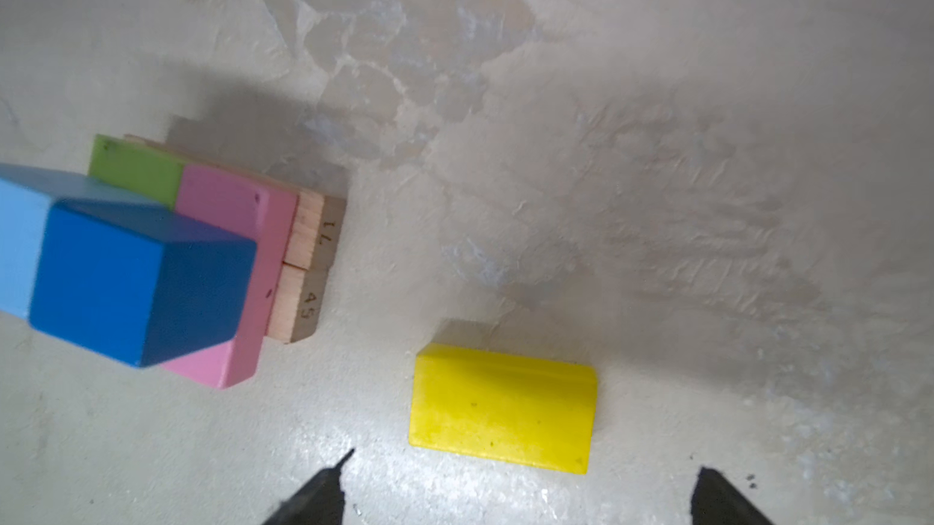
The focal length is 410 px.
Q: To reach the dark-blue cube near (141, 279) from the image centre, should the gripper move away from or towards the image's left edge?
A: towards
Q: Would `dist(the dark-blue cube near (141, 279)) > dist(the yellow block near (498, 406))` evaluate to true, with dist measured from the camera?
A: no
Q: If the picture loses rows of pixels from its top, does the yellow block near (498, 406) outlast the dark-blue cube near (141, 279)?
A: yes
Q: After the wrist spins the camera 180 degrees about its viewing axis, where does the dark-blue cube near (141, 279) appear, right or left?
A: right
